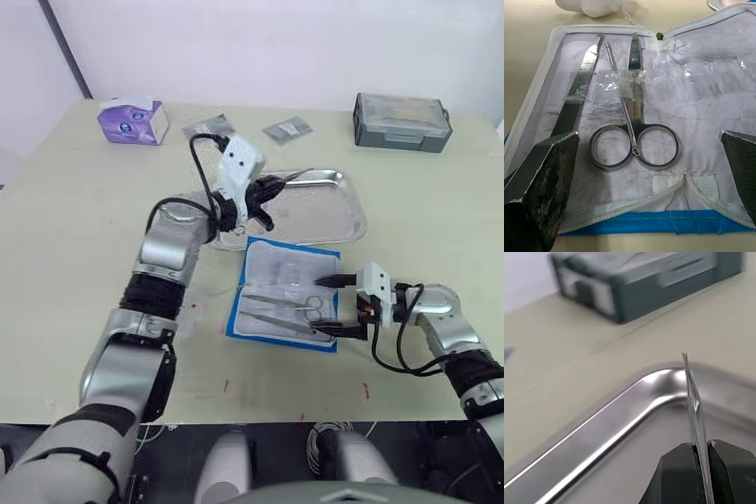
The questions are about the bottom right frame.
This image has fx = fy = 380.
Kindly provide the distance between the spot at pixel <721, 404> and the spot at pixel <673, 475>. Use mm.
The distance is about 222 mm.
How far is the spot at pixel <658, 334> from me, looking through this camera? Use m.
Roughly 0.413 m.
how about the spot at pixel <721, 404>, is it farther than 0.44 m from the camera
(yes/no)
no
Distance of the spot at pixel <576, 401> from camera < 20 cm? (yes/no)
no
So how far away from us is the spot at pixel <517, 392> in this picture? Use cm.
Its depth is about 36.2 cm.
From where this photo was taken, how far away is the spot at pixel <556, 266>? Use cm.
I'd estimate 54.5 cm.
